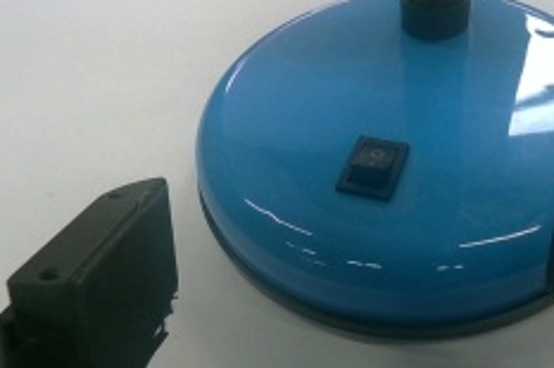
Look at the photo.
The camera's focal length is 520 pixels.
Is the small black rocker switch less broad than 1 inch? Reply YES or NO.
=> YES
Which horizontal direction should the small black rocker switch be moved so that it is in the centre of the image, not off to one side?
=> left
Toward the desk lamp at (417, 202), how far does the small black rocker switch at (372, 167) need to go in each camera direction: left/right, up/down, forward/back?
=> right 0.5 inches, down 0.4 inches, back 0.2 inches
